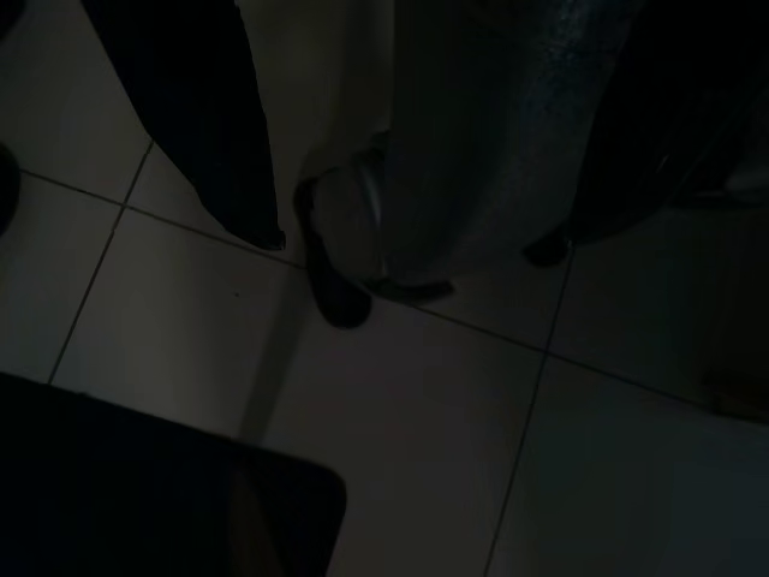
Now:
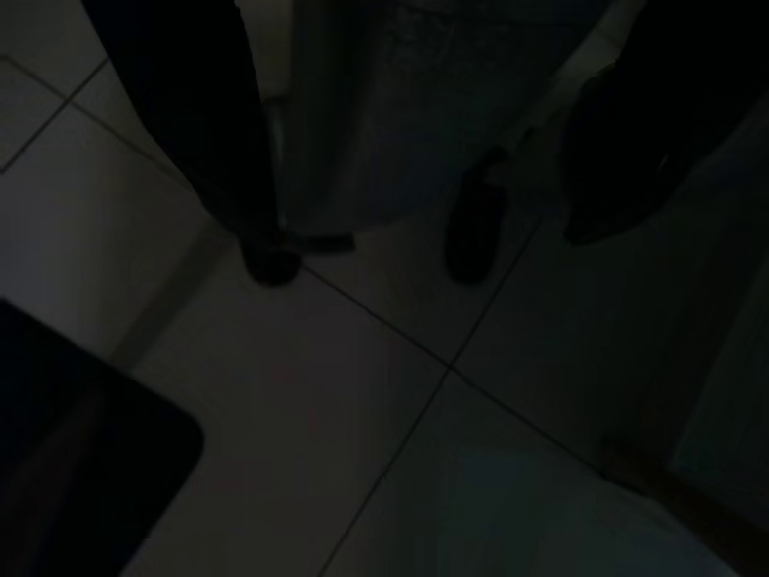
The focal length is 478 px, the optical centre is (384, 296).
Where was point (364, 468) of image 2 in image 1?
[493, 468]
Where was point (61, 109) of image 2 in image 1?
[121, 215]
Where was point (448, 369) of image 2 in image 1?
[546, 354]
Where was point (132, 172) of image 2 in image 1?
[202, 256]
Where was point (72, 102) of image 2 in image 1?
[129, 206]
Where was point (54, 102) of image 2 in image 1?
[113, 211]
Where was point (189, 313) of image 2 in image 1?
[293, 372]
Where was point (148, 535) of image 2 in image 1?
out of view
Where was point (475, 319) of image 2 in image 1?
[557, 299]
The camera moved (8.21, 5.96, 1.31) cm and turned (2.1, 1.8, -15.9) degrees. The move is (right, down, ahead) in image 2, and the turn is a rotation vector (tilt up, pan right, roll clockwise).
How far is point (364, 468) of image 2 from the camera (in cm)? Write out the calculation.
Match in image 1: (493, 468)
Lens distortion: small
Corrected for the turn = (493, 468) rotated by (-2.1, -1.8, 15.9) degrees = (425, 509)
Shift in x = 425 - 364 = 61 px
Pixels from centre = 425 - 384 = 41 px
Depth = (focal length * move right - pixels from centre * move ahead) / shift = (478 * 8.21 - 41 * 1.31) / 61 = (3924.38 - 53.71) / 61 = 3870.67 / 61 = 63.5 cm
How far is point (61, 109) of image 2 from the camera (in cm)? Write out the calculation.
Match in image 1: (121, 215)
Lens distortion: small
Corrected for the turn = (121, 215) rotated by (-2.1, -1.8, 15.9) degrees = (134, 160)
Shift in x = 134 - 61 = 73 px
Pixels from centre = 134 - 384 = -250 px
Depth = (focal length * move right - pixels from centre * move ahead) / shift = (478 * 8.21 - (-250) * 1.31) / 73 = (3924.38 - (-327.5)) / 73 = 4251.88 / 73 = 58.2 cm
